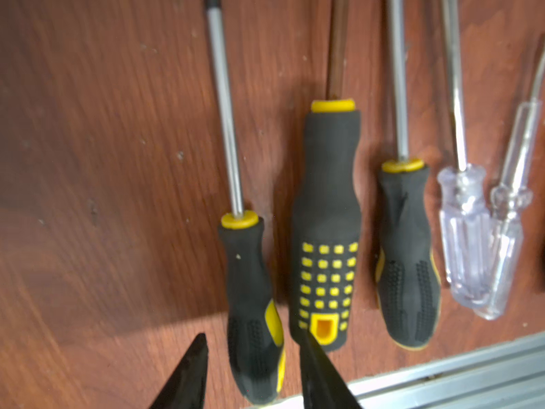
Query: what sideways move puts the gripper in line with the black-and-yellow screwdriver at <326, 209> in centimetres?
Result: Roughly 2.4 cm right.
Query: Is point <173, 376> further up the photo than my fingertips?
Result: No.
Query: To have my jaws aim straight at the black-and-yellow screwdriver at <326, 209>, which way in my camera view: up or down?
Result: It has to go up to point at the black-and-yellow screwdriver at <326, 209>.
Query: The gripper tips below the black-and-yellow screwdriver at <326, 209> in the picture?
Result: Yes.
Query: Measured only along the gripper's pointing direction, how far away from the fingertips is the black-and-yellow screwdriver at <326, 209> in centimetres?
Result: Still 1.0 cm.
